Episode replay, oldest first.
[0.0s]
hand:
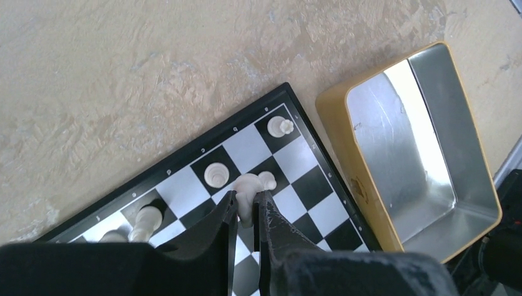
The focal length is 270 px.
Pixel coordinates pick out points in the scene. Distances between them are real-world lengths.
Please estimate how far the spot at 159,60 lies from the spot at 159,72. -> 10 millimeters
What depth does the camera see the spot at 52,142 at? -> 209 millimeters
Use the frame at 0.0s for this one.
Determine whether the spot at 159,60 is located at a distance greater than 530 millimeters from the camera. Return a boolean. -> false
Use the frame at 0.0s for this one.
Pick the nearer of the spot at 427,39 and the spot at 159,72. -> the spot at 159,72
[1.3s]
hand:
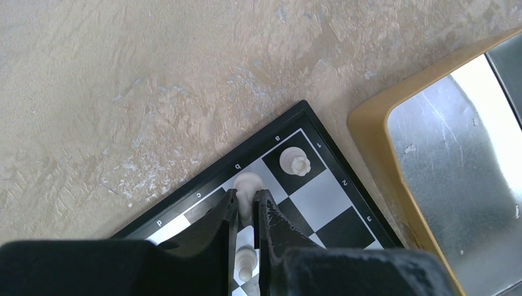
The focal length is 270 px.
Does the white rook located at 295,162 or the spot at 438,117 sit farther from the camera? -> the spot at 438,117
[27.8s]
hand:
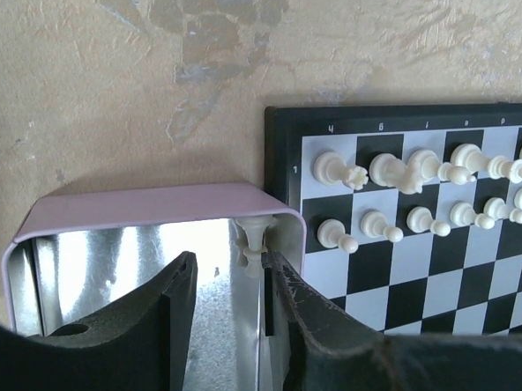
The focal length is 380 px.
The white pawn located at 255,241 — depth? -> 198 millimeters
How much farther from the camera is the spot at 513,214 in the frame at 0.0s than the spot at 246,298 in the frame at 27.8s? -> 100 millimeters
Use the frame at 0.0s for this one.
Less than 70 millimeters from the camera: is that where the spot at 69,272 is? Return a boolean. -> true
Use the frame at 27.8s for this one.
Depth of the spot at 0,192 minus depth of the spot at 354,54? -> -48 millimeters
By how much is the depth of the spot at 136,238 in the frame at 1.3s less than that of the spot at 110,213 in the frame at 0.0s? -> 28 millimeters
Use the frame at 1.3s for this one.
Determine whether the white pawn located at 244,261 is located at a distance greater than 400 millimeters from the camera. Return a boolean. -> false
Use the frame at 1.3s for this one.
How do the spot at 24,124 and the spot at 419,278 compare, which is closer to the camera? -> the spot at 419,278
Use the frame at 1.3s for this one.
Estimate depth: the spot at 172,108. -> 183 millimeters
